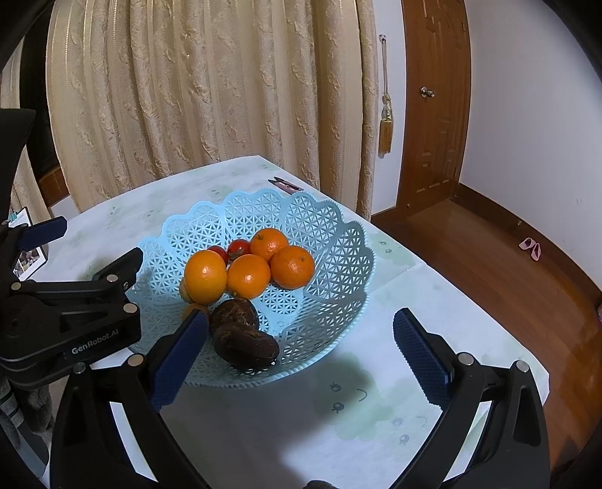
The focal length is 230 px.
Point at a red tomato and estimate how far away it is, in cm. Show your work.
Location: (239, 246)
Edges: (227, 253), (249, 243)
Span in pixels = √((249 − 227)² + (253 − 243)²) = 24 px
Actual span ≈ 2.4 cm
Distance from the camera = focal length × actual span / span in pixels = 230 × 2.4 / 24 = 23.0 cm
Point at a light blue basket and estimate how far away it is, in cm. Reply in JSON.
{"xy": [308, 319], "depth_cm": 17.4}
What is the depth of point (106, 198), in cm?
56.8
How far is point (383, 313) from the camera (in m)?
0.180
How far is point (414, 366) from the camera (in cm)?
8.2
